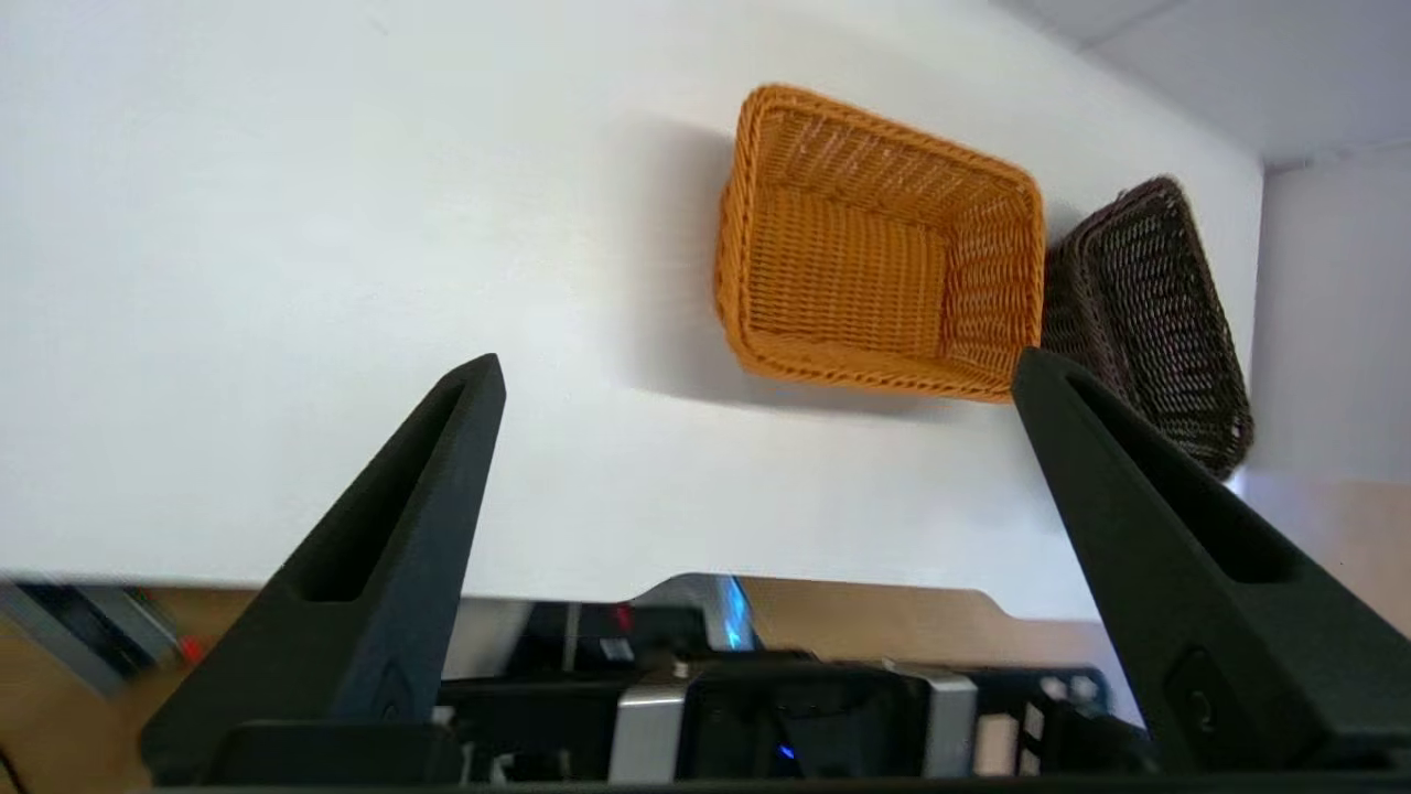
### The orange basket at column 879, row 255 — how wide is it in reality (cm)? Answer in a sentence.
The estimated width of the orange basket at column 879, row 255 is 20cm.

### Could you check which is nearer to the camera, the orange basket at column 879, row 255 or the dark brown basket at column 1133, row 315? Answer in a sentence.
Of the orange basket at column 879, row 255 and the dark brown basket at column 1133, row 315, the one in front from the camera's view is the orange basket.

